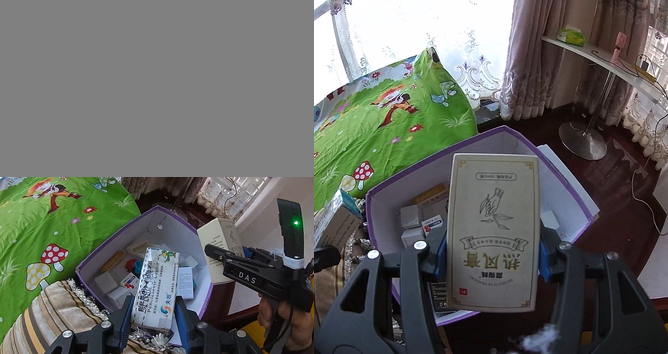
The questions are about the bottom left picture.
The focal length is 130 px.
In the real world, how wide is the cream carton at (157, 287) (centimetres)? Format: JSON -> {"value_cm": 3.2}
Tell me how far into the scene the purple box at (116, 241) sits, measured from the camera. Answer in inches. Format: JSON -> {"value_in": 11.7}
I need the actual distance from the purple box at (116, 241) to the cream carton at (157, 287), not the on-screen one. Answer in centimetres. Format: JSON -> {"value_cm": 22.0}
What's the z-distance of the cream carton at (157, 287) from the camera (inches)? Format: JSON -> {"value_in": 4.3}
